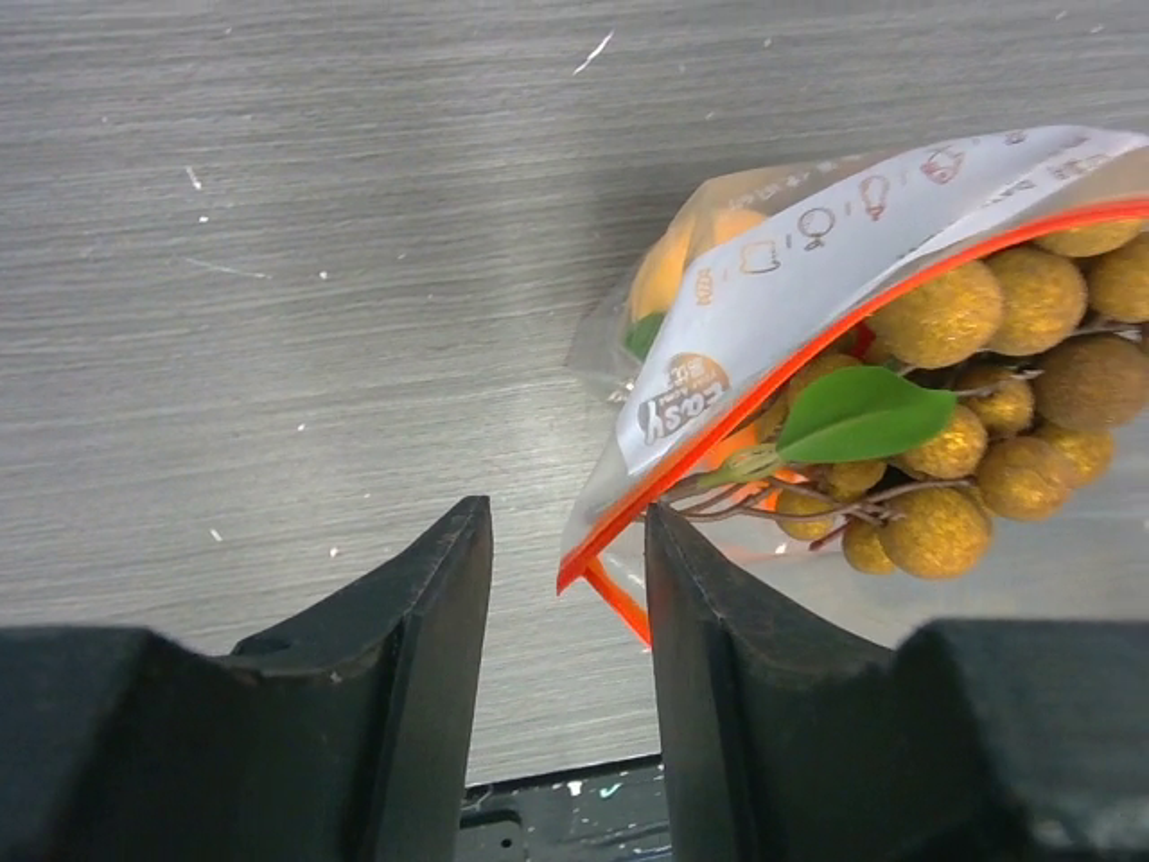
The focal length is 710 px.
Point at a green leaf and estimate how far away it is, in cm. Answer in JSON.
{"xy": [859, 413], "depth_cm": 16.9}
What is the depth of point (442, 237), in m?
0.328
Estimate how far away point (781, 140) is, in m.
0.340
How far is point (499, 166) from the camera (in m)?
0.325
